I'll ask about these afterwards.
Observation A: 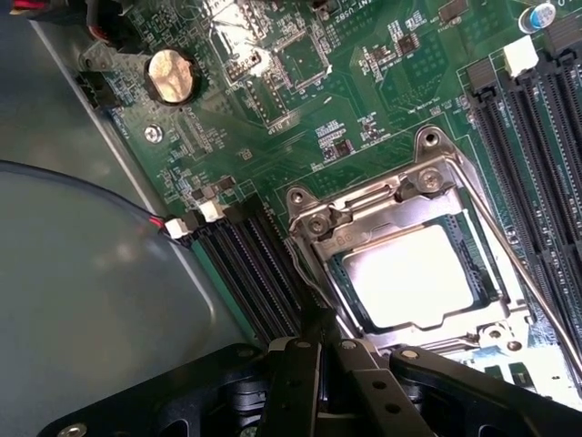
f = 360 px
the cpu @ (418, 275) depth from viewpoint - 5.6 inches
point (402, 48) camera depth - 4.7 inches
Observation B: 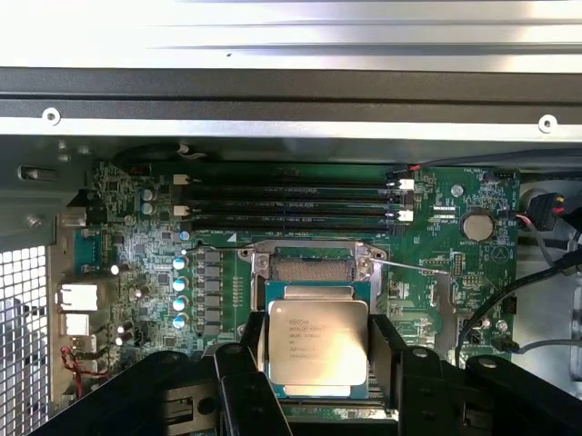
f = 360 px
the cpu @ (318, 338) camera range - 5.5 inches
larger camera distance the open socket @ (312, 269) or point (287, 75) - the open socket @ (312, 269)
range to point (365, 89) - 3.8 inches
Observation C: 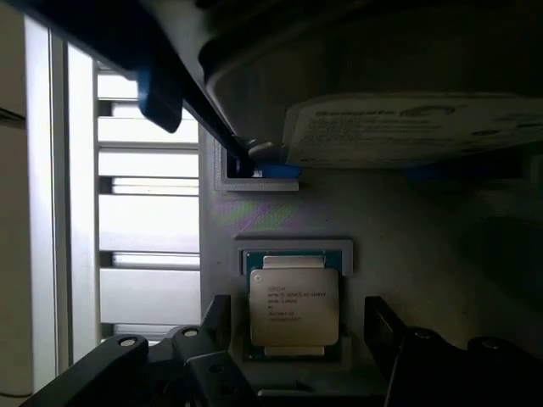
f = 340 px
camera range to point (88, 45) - 1.2 inches
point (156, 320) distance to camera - 6.9 inches
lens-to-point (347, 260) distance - 6.1 inches
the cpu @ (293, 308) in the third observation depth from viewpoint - 6.0 inches
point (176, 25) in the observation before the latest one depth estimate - 9.8 inches
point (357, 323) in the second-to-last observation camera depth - 5.5 inches
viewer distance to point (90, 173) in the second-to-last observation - 10.0 inches
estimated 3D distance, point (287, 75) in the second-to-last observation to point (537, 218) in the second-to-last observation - 8.1 inches
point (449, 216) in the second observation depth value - 9.9 inches
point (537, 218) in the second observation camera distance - 8.8 inches
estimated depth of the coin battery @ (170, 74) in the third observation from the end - 5.6 inches
